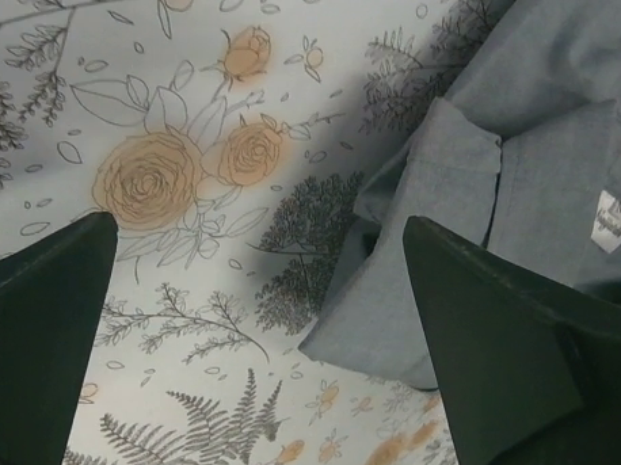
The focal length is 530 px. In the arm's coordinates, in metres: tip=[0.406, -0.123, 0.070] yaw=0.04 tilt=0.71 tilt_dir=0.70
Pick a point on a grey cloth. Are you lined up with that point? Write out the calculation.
Grey cloth: at (510, 164)
Going straight down, the gripper lands at: (178, 158)
Gap right in the picture ≈ 0.123 m
Gap up in the picture ≈ -0.015 m
Picture right, in the arm's axes = (cos(yaw), sin(yaw)) = (cos(0.04), sin(0.04)) = (0.999, 0.040)
Picture up, in the arm's axes = (-sin(yaw), cos(yaw)) = (-0.040, 0.999)
Move = gap right × picture right + gap up × picture up = 0.123 × (0.999, 0.040) + (-0.015) × (-0.040, 0.999) = (0.123, -0.010) m
Goal = tip + move = (0.406, -0.123) + (0.123, -0.010) = (0.529, -0.133) m
Distance to move = √(0.123² + (-0.010)²) = 0.123 m
Lined up (within 0.02 m)? 0.123 ≥ 0.02, so no
